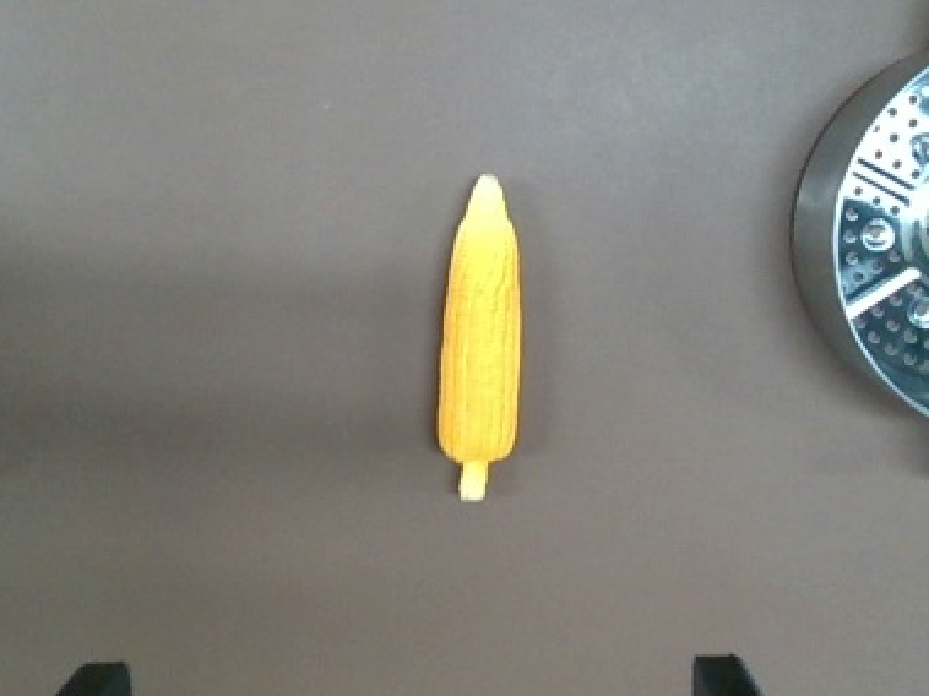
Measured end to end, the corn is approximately 206 millimetres.
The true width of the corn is 46 millimetres.
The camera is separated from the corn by 573 millimetres.
